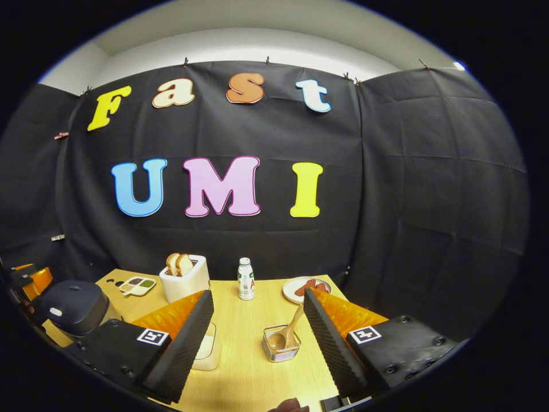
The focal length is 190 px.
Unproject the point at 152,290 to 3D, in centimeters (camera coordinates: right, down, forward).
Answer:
(-52.7, 42.7, 59.4)

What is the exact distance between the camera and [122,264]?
71.1 cm

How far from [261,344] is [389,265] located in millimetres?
782

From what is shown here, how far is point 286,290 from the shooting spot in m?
0.69

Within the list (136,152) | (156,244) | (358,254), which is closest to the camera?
(136,152)

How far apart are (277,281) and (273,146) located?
735 millimetres

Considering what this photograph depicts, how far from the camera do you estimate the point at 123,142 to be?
0.63m

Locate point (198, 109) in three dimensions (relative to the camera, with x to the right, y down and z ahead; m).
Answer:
(-0.377, -0.568, 0.765)

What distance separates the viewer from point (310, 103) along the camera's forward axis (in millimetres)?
902

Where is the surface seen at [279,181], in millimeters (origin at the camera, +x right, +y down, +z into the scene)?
(25, -135, 902)

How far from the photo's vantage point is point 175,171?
2.548 ft

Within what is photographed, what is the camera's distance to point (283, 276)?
0.95 metres

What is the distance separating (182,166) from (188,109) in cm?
35.5

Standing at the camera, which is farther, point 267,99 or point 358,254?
point 358,254

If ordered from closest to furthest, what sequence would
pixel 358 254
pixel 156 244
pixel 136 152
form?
pixel 136 152 < pixel 156 244 < pixel 358 254

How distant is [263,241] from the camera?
2.994 ft

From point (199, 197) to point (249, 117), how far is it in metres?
0.52

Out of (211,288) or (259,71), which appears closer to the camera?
(211,288)

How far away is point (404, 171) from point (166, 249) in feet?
4.32

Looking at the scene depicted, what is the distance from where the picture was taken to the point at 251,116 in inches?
33.16

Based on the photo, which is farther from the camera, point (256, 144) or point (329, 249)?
point (329, 249)

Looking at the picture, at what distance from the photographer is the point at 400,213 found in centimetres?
79.3

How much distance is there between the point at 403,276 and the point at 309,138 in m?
0.96
